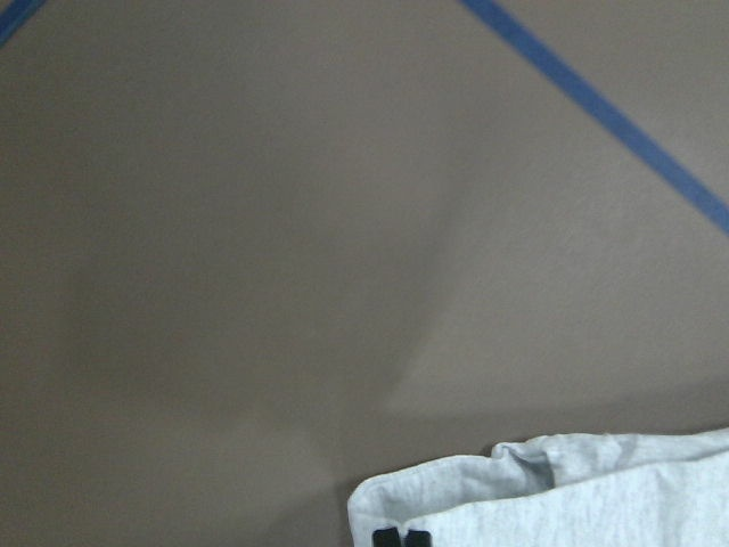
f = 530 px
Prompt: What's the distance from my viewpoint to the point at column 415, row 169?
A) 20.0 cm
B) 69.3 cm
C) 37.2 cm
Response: A

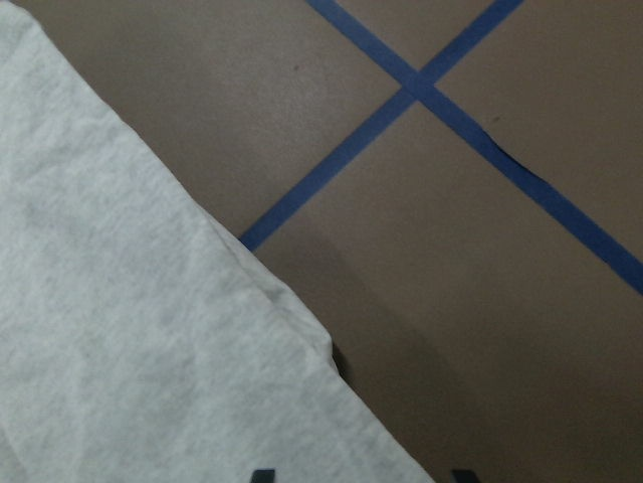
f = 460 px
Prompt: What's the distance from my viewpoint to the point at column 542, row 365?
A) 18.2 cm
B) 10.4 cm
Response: A

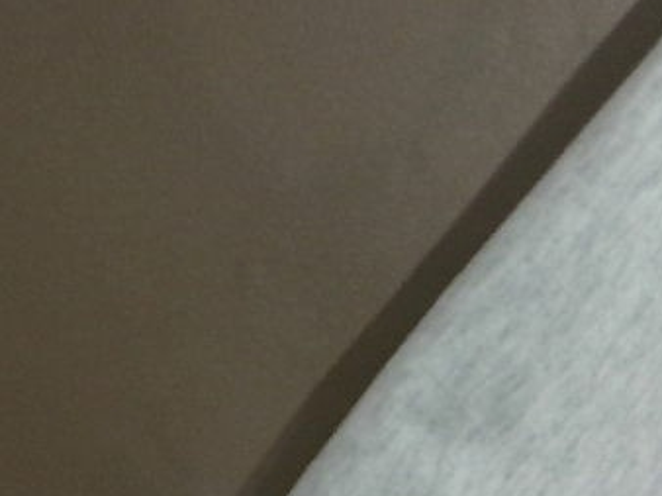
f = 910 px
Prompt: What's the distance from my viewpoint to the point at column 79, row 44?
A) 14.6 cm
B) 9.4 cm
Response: A

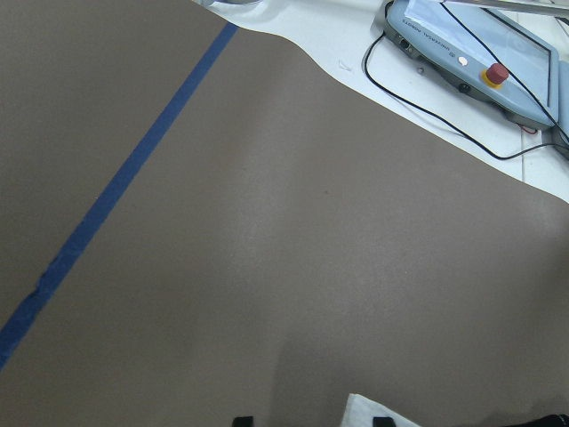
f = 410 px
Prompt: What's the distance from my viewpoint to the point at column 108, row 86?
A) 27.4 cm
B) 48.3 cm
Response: A

